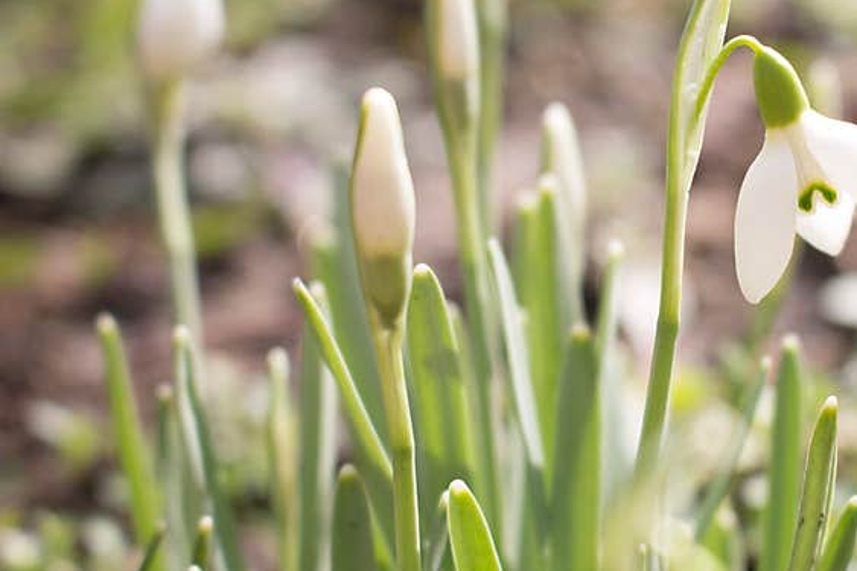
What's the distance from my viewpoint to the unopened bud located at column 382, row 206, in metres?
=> 0.247 m
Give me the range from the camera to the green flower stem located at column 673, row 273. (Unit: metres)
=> 0.261 m
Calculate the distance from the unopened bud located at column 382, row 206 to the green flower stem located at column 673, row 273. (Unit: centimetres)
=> 3.5 cm
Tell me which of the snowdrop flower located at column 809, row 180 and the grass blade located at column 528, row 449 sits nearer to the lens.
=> the snowdrop flower
